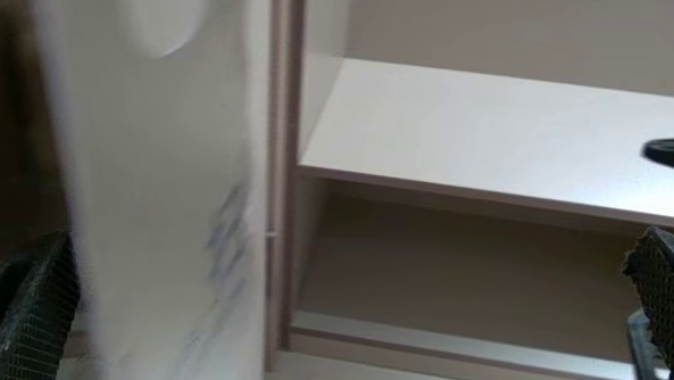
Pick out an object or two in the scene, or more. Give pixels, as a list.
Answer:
- sign (151, 199)

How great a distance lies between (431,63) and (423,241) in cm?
37.6

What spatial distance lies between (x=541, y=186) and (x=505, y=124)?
0.21m

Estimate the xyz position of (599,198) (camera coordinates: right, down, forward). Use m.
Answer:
(0.416, 0.017, 1.198)

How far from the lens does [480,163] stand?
127.7cm

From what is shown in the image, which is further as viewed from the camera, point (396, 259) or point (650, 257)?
point (396, 259)

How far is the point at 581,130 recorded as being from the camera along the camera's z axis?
138.7cm

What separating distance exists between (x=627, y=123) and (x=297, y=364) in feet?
2.48

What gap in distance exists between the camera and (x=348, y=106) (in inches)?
56.14

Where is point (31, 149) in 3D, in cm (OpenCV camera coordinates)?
(-5.9, -0.8, 14.1)

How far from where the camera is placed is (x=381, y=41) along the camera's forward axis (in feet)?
5.24

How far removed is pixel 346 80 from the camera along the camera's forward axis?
4.993ft

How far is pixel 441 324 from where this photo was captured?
1.41 metres

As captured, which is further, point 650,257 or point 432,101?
point 432,101

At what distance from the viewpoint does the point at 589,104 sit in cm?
147.3

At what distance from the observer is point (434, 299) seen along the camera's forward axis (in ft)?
4.82

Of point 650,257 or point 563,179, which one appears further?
point 563,179

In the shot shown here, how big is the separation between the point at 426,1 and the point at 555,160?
443 millimetres
